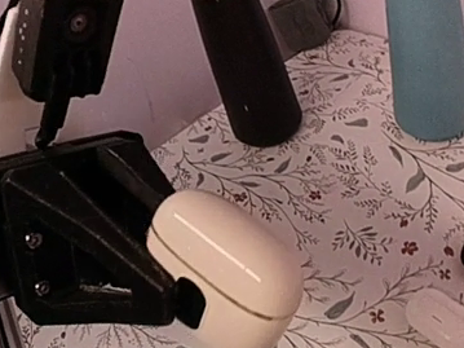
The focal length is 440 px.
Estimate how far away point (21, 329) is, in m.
0.501
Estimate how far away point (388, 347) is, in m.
0.338
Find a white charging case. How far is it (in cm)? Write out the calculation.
Position in the image: (207, 241)
Edge pixels: (154, 216), (285, 328)
Size in pixels = √((285 - 154)² + (328 - 216)²) = 172 px
True size ≈ 5.0 cm
Depth = focal length × true size / size in pixels = 440 × 5.0 / 172 = 12.8 cm
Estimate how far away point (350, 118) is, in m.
0.552
